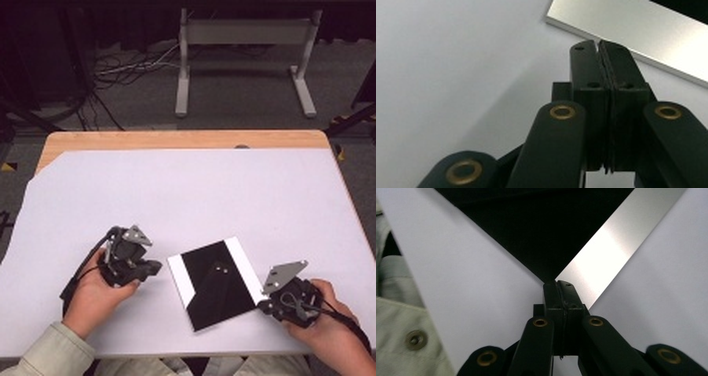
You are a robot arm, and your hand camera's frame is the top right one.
How far from the camera would you say the surface at (450, 7) is?
1. 3.2 inches
2. 5.5 inches

2. 5.5 inches

How far from the camera would you say the surface at (534, 77) is?
1. 13.2 inches
2. 5.2 inches
3. 21.0 inches
4. 8.3 inches

2. 5.2 inches

What is the direct line distance between the silver strip seen at (657, 38) and the surface at (534, 77)?
1. 2.5 inches
2. 4.7 inches

1. 2.5 inches

